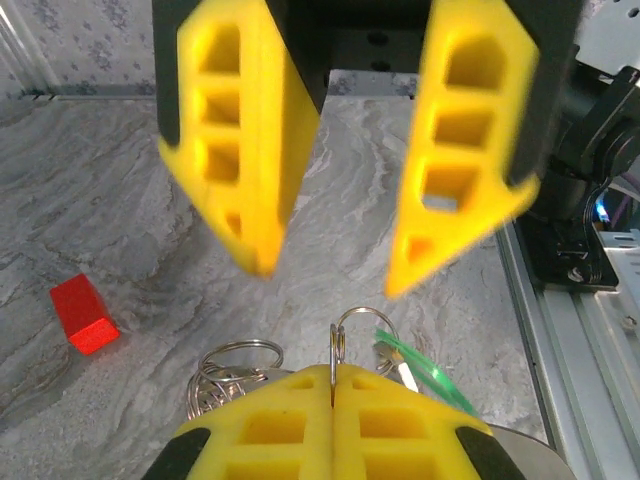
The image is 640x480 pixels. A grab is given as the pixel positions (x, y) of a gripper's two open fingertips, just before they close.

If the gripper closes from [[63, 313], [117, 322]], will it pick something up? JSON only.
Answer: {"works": false, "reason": "too_narrow"}

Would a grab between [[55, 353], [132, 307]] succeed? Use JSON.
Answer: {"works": true}

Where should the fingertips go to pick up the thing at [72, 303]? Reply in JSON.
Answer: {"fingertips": [[58, 335], [119, 301]]}

